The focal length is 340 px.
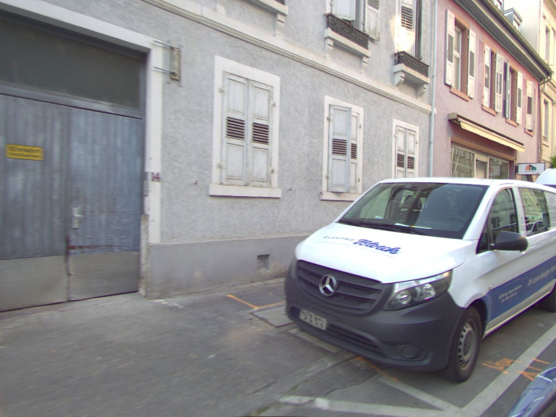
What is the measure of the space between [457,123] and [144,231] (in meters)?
10.4

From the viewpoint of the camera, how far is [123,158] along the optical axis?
4741mm

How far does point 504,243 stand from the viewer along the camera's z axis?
133 inches

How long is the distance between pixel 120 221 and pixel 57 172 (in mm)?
963

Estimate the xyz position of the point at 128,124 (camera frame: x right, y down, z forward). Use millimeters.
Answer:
(-2098, -1136, 4773)

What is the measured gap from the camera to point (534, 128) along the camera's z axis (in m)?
17.0

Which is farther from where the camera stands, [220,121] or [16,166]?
[220,121]

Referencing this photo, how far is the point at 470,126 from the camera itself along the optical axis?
11.1m

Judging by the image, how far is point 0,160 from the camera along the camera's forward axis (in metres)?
3.84

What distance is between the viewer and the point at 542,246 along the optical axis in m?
4.30

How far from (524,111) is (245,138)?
620 inches

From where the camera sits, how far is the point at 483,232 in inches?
130

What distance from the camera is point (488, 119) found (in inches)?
511

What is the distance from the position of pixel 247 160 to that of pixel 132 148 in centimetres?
185

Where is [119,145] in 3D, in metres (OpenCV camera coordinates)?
(-2.19, -0.83, 4.69)

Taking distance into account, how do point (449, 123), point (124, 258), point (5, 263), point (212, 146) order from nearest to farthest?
point (5, 263) < point (124, 258) < point (212, 146) < point (449, 123)

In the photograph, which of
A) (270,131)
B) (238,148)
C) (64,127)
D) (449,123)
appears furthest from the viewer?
(449,123)

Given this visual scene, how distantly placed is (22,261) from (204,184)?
8.15 feet

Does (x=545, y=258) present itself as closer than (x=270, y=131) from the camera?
Yes

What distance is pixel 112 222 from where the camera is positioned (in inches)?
184

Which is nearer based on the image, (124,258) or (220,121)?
(124,258)

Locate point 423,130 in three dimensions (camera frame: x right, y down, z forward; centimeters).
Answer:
(412, -212, 984)

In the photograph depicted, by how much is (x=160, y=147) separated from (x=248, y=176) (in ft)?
5.21
